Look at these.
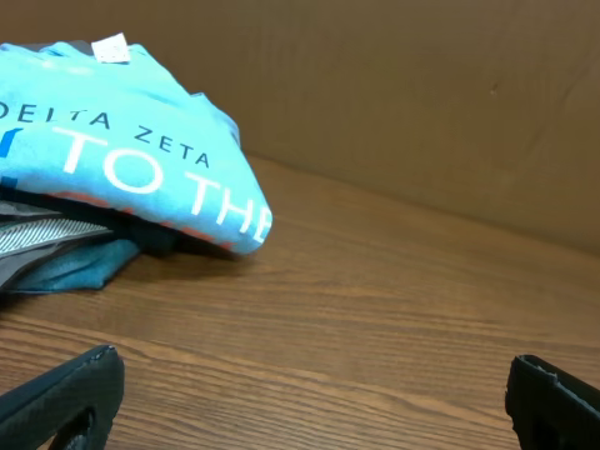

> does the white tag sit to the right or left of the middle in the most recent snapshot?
left
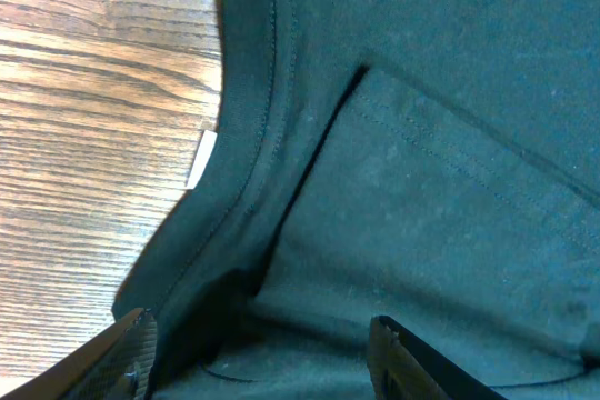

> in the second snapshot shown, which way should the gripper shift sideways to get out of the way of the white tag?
right
